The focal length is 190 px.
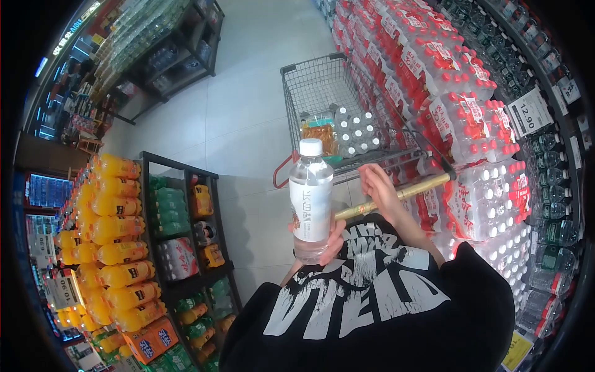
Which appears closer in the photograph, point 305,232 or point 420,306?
point 420,306

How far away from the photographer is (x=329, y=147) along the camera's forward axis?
36.98 inches

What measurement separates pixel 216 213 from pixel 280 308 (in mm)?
1386

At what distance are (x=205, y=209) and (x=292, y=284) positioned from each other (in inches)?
46.59

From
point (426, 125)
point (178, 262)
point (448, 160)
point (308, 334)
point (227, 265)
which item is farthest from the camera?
point (227, 265)

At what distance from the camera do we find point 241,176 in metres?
1.51

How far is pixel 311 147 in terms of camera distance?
0.781ft

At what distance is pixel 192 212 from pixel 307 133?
0.92 metres

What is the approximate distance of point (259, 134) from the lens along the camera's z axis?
155.4cm

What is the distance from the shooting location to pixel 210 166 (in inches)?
62.94

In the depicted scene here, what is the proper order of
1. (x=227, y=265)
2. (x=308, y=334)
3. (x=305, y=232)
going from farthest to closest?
(x=227, y=265) > (x=305, y=232) > (x=308, y=334)

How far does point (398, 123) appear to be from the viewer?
2.541ft

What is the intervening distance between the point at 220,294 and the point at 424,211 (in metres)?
1.40

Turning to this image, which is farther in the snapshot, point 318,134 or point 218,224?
point 218,224

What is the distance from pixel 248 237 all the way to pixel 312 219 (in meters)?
1.34

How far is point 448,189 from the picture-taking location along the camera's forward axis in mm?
570

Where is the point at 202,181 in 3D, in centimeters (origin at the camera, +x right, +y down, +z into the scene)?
(-82.7, -10.3, 139.6)

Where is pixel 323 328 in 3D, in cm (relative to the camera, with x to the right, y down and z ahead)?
(2.5, 18.2, 21.2)

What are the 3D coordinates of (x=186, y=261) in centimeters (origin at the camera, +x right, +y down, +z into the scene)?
(-71.0, 40.3, 93.3)

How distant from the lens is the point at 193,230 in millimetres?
1079

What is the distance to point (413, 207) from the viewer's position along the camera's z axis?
0.86 metres

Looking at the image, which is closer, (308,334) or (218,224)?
(308,334)

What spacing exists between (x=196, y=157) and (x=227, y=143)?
367mm
